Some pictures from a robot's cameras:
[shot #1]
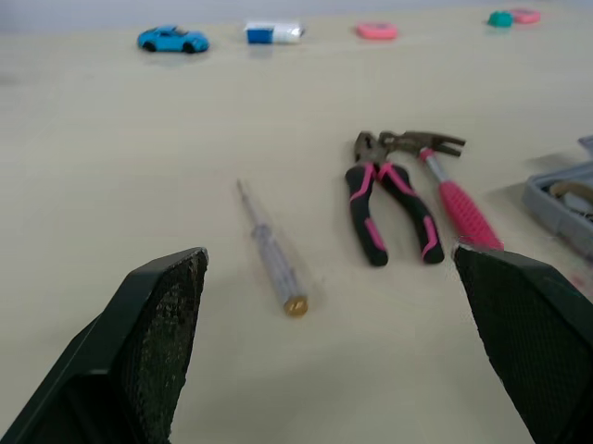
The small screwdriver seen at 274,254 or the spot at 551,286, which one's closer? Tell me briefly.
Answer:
The spot at 551,286 is nearer.
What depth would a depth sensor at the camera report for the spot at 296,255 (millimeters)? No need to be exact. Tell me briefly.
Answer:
The spot at 296,255 sits about 229 mm away.
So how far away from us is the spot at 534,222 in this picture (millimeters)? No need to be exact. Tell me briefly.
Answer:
Its depth is about 259 mm.
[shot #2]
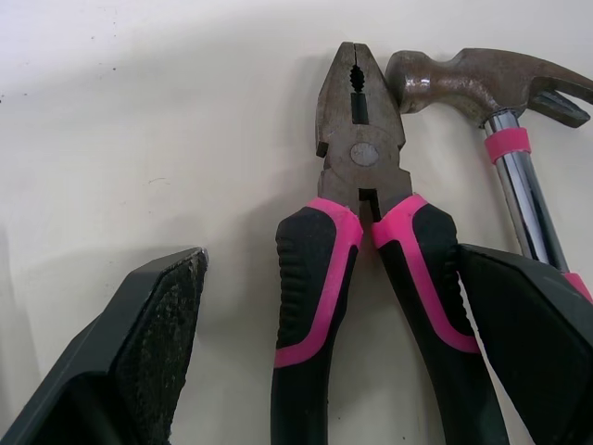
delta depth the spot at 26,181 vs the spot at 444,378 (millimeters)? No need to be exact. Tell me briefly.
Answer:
The spot at 26,181 is 31 mm farther back.
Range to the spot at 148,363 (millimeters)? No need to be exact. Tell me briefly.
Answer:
Looks like 64 mm.
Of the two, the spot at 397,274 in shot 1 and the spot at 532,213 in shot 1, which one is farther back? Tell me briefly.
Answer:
Probably the spot at 532,213 in shot 1.
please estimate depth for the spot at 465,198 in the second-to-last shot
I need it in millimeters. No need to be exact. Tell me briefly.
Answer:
It's 257 mm away.
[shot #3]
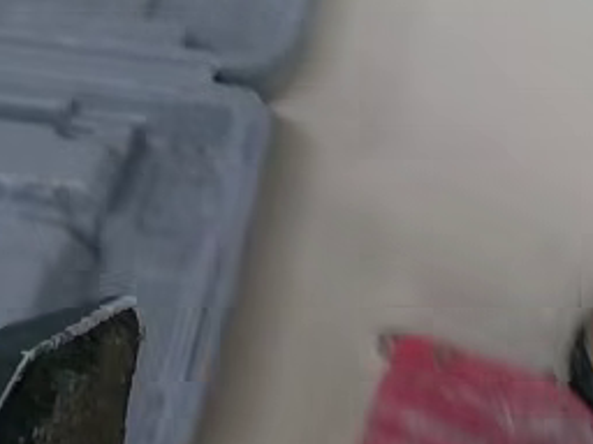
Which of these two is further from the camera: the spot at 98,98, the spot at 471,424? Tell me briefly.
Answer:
The spot at 98,98 lies farther out.
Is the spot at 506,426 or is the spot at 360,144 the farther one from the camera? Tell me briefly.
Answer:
The spot at 360,144 is more distant.
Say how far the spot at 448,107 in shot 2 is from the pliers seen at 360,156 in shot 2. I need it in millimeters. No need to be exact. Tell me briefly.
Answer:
Best guess: 51 mm.
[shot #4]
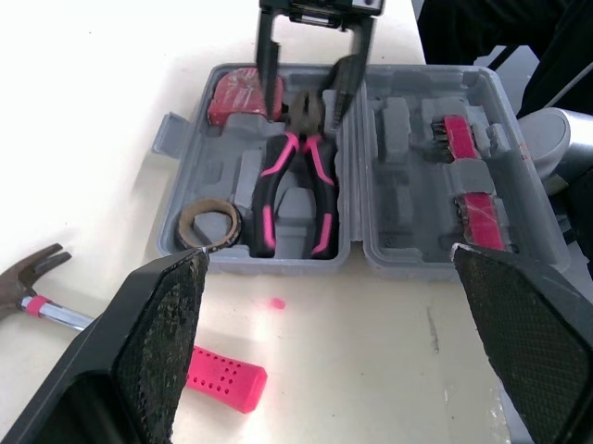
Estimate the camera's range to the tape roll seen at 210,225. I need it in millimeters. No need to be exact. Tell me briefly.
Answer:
Depth: 239 mm.
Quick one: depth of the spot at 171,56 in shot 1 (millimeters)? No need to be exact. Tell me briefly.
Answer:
The spot at 171,56 in shot 1 sits about 536 mm away.
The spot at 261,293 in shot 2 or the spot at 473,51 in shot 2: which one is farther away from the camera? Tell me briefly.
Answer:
Farther: the spot at 473,51 in shot 2
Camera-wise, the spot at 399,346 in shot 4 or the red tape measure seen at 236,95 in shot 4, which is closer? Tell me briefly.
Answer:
It looks like the spot at 399,346 in shot 4 is nearer.
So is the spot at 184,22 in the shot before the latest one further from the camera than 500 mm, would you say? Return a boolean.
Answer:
False
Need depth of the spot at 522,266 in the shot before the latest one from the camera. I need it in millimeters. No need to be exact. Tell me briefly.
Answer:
It's roughly 247 mm from the lens.
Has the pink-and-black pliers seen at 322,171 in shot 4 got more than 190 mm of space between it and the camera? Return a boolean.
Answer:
True
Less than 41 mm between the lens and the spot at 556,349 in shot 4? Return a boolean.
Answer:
False
